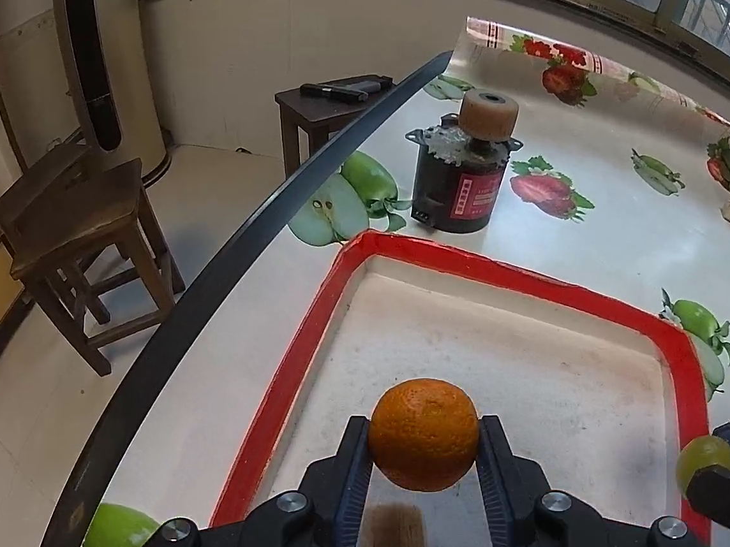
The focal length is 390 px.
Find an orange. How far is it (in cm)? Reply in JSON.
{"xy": [422, 436], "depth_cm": 10.4}
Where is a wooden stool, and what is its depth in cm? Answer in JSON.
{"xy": [92, 214], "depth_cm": 61.4}
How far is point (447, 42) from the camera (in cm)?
101.1
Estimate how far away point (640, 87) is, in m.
0.343
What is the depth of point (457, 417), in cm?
10.8
